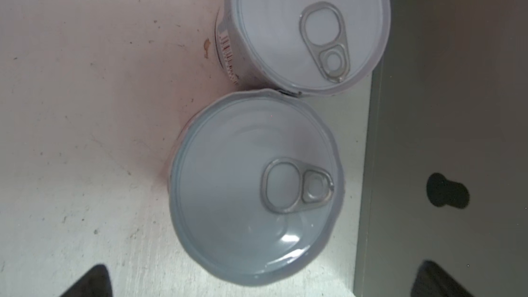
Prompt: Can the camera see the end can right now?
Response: yep

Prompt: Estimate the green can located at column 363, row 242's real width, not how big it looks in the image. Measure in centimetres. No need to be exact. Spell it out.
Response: green can not visible

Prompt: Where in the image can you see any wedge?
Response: wedge not found

